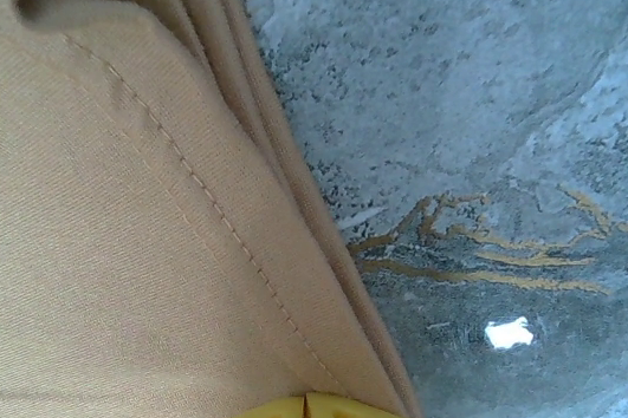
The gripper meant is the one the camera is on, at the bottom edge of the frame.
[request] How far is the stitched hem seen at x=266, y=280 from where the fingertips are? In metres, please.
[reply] The gap is 0.032 m.
